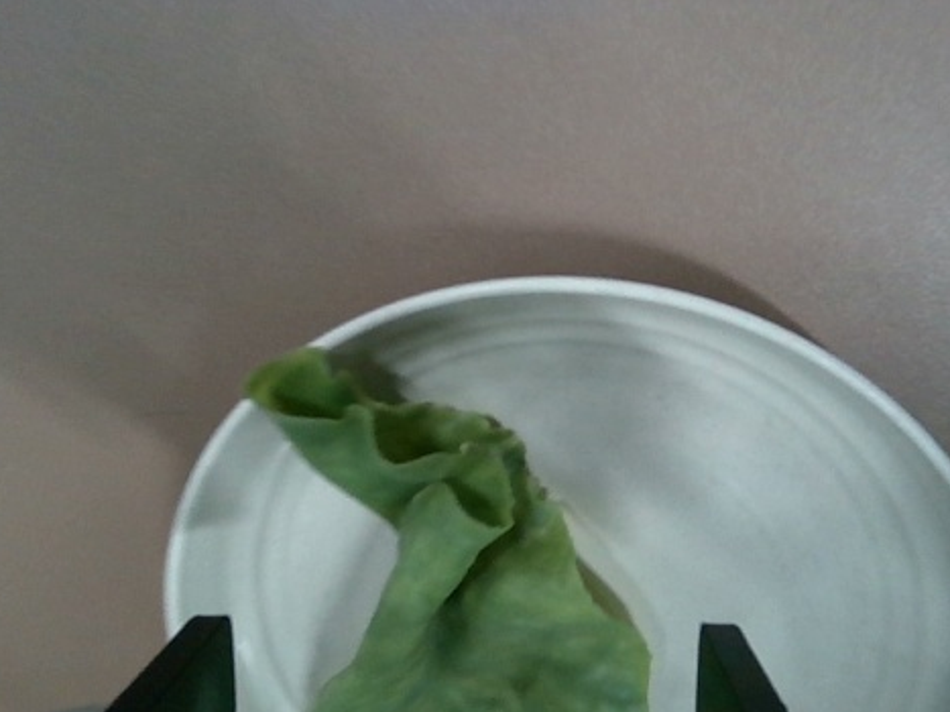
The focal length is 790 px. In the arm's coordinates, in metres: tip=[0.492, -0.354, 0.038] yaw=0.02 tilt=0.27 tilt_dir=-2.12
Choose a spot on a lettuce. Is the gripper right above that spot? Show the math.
Lettuce: pixel (470, 619)
Where the gripper would land: (476, 631)
Gap right in the picture ≈ -0.001 m
Gap up in the picture ≈ 0.003 m
Picture right, in the arm's axes = (cos(yaw), sin(yaw)) = (cos(0.02), sin(0.02)) = (1.000, 0.020)
Picture up, in the arm's axes = (-sin(yaw), cos(yaw)) = (-0.020, 1.000)
Move = gap right × picture right + gap up × picture up = -0.001 × (1.000, 0.020) + 0.003 × (-0.020, 1.000) = (-0.001, 0.003) m
New position = tip + move = (0.492, -0.354) + (-0.001, 0.003) = (0.491, -0.351) m
Distance to move = √((-0.001)² + 0.003²) = 0.003 m
Lined up (within 0.02 m)? 0.003 < 0.02, so yes
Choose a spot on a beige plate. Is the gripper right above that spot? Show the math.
Beige plate: pixel (837, 517)
Where the gripper would land: (476, 631)
Gap right in the picture ≈ 0.080 m
Gap up in the picture ≈ 0.018 m
Picture right, in the arm's axes = (cos(yaw), sin(yaw)) = (cos(0.02), sin(0.02)) = (1.000, 0.020)
Picture up, in the arm's axes = (-sin(yaw), cos(yaw)) = (-0.020, 1.000)
Move = gap right × picture right + gap up × picture up = 0.080 × (1.000, 0.020) + 0.018 × (-0.020, 1.000) = (0.080, 0.020) m
New position = tip + move = (0.492, -0.354) + (0.080, 0.020) = (0.572, -0.334) m
Distance to move = √(0.080² + 0.020²) = 0.082 m
Lined up (within 0.02 m)? 0.082 ≥ 0.02, so no
